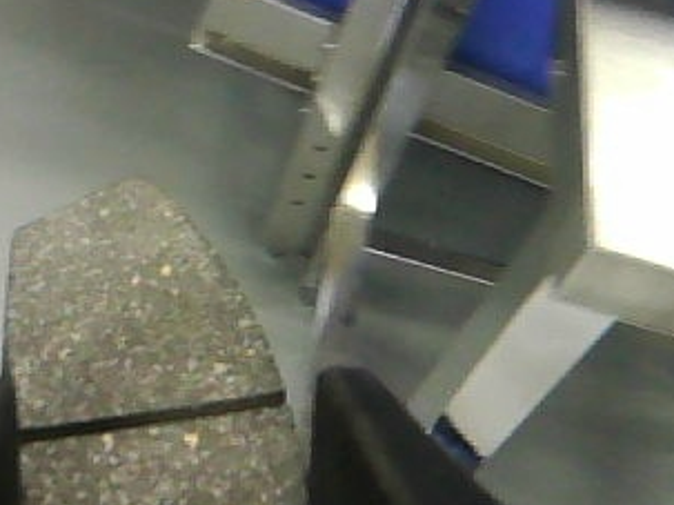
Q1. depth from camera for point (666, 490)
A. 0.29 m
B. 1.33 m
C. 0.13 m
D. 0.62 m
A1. B

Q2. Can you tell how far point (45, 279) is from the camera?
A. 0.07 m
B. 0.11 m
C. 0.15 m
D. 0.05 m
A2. C

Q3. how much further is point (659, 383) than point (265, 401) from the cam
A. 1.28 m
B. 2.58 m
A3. A

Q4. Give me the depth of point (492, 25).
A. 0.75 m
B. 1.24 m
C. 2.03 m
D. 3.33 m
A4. B

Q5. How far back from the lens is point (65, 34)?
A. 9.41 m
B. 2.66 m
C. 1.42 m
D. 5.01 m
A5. C

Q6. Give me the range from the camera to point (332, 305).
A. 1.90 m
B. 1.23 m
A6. B

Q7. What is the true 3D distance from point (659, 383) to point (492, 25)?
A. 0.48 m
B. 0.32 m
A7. A

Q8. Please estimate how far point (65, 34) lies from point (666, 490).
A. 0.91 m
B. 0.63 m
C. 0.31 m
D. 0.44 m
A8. A

